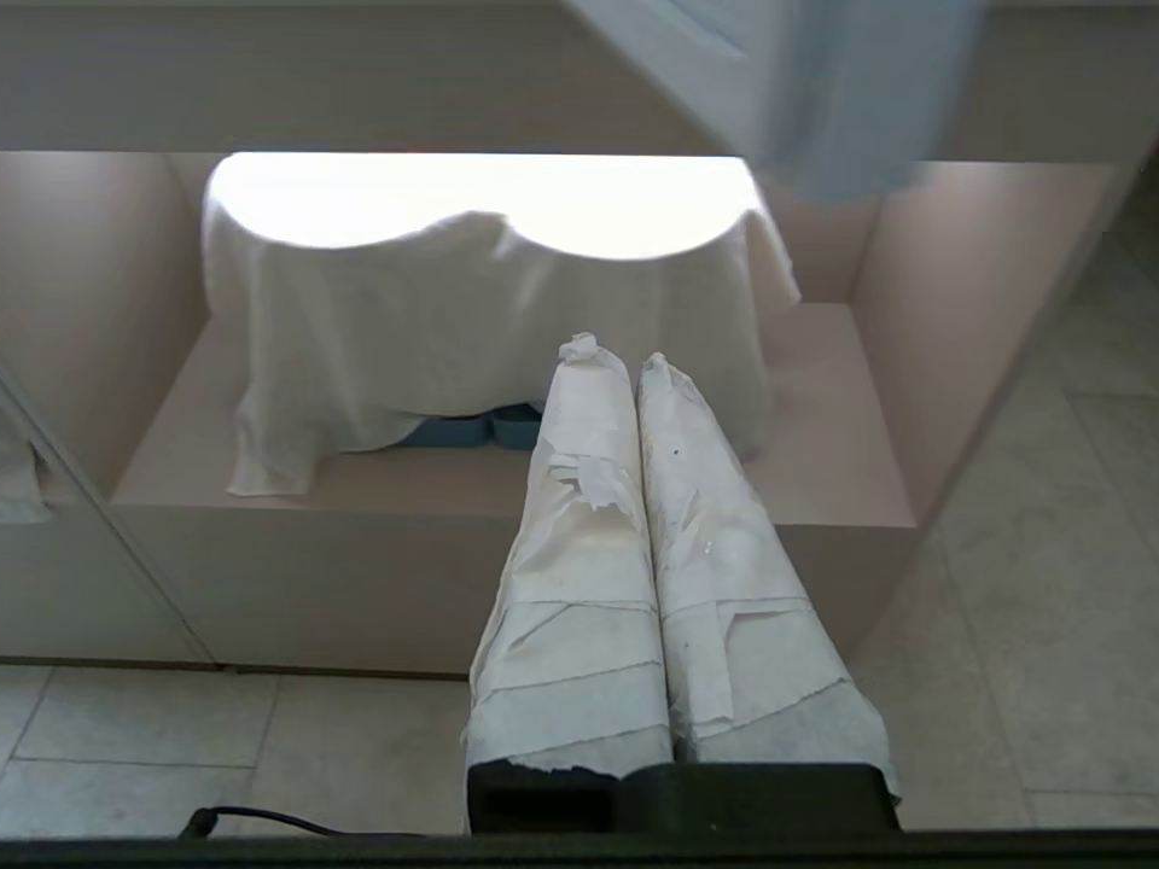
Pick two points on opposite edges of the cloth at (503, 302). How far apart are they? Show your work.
Actual span ~ 52.1 cm
Opposite edges: (242, 326), (789, 277)
Span in pixels = sqrt((789 - 242)**2 + (326 - 277)**2) = 549 px
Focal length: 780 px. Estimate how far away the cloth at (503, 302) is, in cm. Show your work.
Distance = focal length * actual span / span in pixels = 780 * 52.1 / 549 = 74.0 cm
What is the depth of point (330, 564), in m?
0.865
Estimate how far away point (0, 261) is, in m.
0.642
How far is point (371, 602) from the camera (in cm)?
92.9
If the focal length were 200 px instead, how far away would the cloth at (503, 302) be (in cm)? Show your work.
Distance = focal length * actual span / span in pixels = 200 * 52.1 / 549 = 19.0 cm
